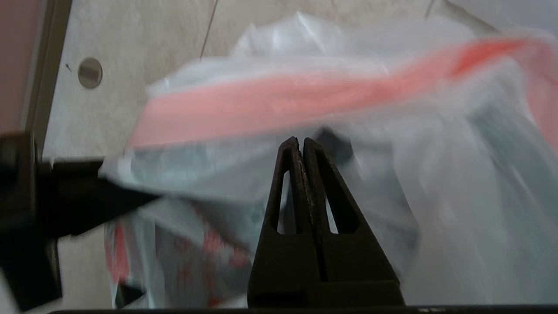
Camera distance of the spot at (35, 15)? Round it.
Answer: 0.49 metres
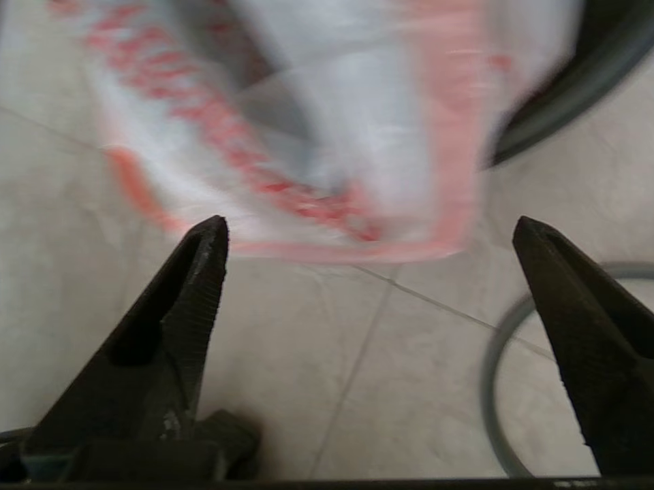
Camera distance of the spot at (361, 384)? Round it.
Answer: 0.46 metres
